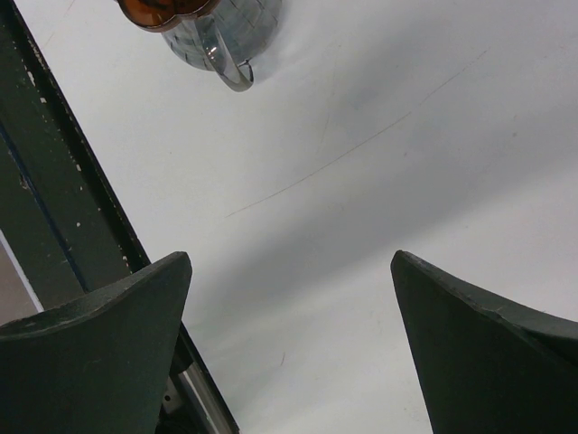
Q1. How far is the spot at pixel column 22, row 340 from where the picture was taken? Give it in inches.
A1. The camera is 2.4 in from the spot at pixel column 22, row 340.

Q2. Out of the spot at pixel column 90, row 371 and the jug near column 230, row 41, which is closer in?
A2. the spot at pixel column 90, row 371

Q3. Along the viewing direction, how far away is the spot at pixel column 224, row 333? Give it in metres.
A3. I'd estimate 0.348 m.

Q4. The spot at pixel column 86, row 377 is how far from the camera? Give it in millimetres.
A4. Roughly 76 mm.

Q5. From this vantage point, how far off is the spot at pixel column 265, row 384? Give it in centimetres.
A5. That's 34.6 cm.

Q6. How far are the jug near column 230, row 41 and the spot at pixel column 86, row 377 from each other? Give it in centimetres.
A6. I'd say 25.1 cm.

